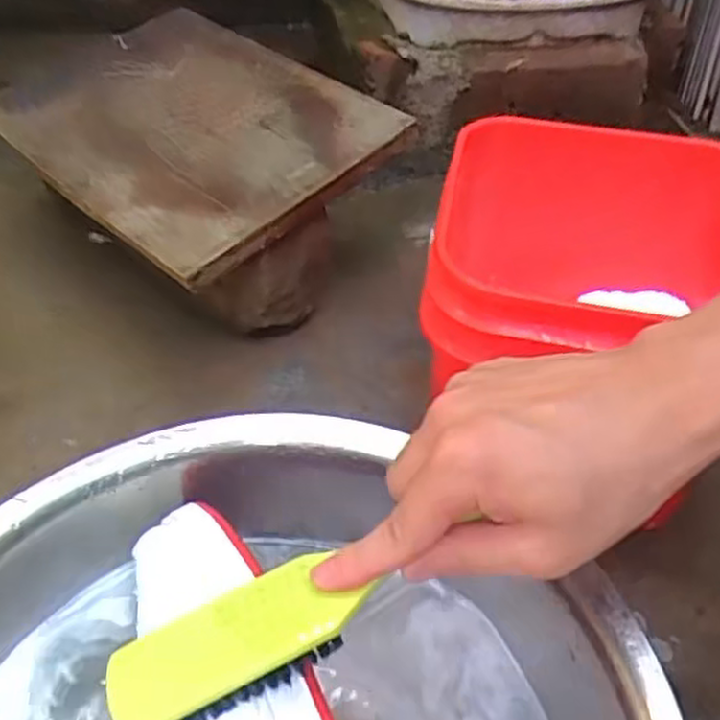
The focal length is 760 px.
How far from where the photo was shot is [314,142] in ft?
1.866

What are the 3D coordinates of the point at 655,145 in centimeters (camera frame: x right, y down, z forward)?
(20.4, -14.8, 52.8)

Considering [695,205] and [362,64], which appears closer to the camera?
[695,205]

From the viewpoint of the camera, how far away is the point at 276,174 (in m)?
0.547

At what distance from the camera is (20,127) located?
60.1 centimetres

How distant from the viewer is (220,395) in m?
0.610

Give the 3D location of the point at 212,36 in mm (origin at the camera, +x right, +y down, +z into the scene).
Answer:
(-130, -285, 669)

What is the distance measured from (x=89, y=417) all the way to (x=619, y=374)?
0.426 metres

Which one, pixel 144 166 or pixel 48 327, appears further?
pixel 48 327

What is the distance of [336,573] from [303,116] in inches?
15.57

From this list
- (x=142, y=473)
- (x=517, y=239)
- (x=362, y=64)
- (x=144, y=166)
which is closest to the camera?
(x=142, y=473)

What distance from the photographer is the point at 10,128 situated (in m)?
0.600

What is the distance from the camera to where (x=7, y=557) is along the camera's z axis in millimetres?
359

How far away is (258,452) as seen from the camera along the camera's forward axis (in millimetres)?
407

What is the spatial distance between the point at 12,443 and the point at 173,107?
28.5cm

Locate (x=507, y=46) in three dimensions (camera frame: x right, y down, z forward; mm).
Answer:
(161, -341, 830)

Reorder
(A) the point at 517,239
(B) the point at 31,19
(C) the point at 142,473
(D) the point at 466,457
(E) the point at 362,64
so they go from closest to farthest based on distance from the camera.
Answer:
(D) the point at 466,457
(C) the point at 142,473
(A) the point at 517,239
(E) the point at 362,64
(B) the point at 31,19

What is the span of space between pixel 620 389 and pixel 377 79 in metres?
0.581

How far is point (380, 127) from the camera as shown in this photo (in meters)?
0.579

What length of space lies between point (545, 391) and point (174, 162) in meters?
0.376

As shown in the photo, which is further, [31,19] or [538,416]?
[31,19]

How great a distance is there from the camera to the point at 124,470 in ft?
1.272
